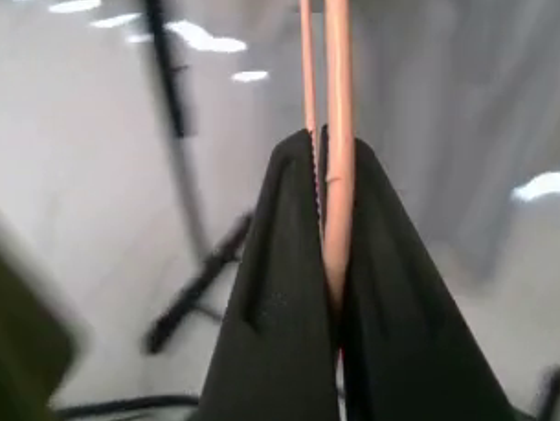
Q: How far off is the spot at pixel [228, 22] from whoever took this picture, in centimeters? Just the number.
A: 168.8
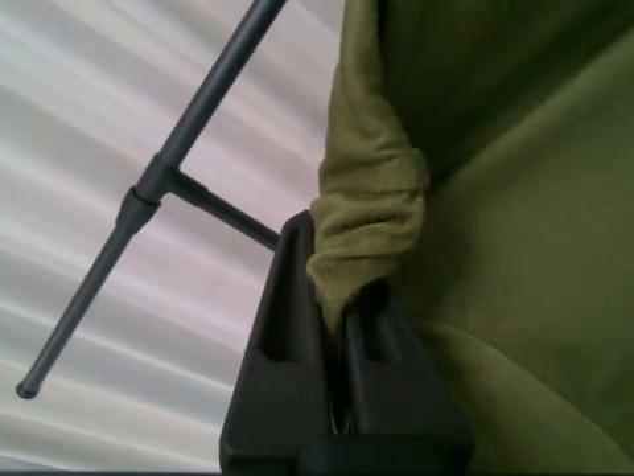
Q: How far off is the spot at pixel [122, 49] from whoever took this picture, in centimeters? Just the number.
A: 89.1
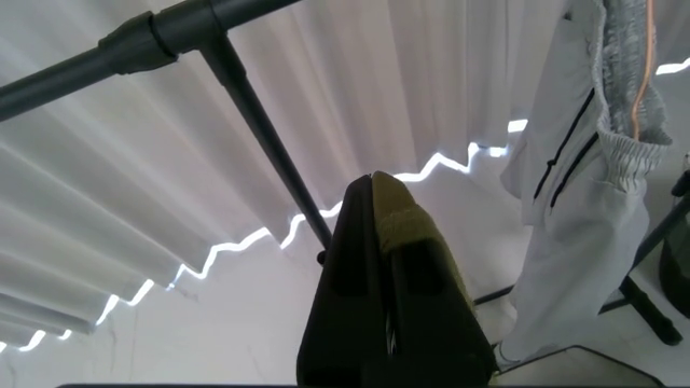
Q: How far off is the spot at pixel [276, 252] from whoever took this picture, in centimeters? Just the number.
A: 146.6
